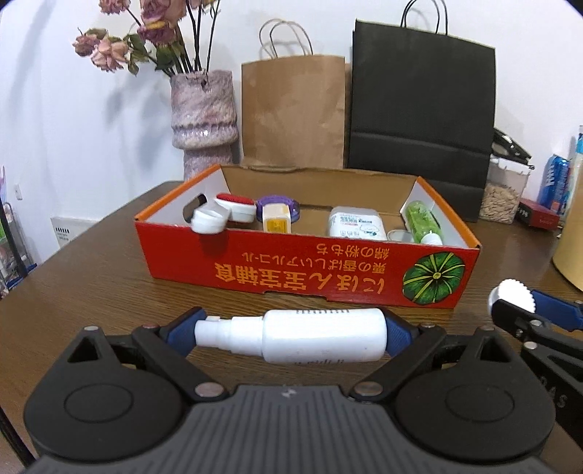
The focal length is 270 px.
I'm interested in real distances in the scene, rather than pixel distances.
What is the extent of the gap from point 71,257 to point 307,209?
0.375 meters

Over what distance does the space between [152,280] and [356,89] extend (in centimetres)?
38.9

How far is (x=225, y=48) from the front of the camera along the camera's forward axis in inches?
17.93

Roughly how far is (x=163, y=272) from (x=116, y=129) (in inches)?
23.55

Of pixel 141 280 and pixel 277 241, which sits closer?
pixel 277 241

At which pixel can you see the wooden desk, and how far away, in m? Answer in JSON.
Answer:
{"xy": [91, 277], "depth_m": 0.266}

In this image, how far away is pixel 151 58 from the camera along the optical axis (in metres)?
0.364

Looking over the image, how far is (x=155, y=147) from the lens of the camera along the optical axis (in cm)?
60.3

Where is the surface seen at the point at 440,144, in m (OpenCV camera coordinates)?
(0.244, -0.160, 0.372)

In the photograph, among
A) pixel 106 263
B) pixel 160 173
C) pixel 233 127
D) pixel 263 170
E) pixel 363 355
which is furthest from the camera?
pixel 160 173

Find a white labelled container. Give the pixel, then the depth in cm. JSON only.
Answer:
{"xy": [355, 222], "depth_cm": 28.9}

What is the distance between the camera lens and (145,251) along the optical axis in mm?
249

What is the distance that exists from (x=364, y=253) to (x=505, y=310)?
0.119 meters

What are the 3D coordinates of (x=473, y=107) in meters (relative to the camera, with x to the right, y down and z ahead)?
(0.296, -0.219, 0.324)

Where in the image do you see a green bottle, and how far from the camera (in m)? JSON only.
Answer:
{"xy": [423, 221], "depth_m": 0.275}

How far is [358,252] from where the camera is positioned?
0.209 m

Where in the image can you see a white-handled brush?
(222, 213)

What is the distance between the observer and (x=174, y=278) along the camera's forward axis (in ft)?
0.860

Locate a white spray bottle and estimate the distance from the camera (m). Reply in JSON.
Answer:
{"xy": [302, 337], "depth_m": 0.114}

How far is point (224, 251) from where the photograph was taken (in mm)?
229

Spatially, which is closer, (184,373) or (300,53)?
(184,373)

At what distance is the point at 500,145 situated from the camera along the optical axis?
1.144 ft

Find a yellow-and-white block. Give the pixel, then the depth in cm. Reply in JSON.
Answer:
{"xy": [277, 218], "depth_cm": 31.1}
